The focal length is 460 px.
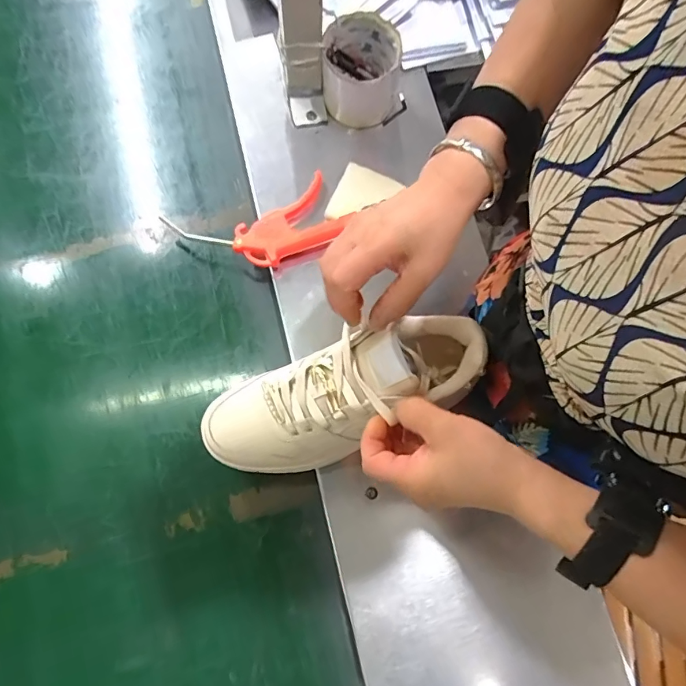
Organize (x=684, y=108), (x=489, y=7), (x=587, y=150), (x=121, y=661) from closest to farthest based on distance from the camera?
(x=684, y=108), (x=587, y=150), (x=121, y=661), (x=489, y=7)

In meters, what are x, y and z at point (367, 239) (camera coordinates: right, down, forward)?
(0.017, -0.066, 0.314)

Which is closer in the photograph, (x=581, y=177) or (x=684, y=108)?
(x=684, y=108)

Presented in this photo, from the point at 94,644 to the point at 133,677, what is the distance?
0.047 m

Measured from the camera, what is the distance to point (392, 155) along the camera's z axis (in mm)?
556

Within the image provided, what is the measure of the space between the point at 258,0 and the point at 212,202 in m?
0.257

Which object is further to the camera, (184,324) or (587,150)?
(184,324)

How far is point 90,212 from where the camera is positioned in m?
0.537

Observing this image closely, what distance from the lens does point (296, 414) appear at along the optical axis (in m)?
0.380

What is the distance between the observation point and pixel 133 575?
1.399 feet

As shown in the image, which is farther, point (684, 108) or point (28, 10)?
point (28, 10)

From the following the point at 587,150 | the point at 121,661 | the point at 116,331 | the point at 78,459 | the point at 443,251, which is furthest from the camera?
the point at 116,331

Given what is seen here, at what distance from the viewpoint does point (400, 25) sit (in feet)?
1.953

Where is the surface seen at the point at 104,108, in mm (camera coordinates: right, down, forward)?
(-285, -276, 591)

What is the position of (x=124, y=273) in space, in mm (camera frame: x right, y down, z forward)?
(-234, -71, 510)

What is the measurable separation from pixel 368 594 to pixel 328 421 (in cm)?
17.0

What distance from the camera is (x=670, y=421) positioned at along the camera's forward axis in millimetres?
185

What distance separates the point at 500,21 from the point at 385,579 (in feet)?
2.128

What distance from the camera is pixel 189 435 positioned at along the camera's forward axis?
0.462 meters

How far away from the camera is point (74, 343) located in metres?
0.500

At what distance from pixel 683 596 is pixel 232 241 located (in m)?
0.471

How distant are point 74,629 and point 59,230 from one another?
0.422m

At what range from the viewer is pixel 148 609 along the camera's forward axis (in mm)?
417
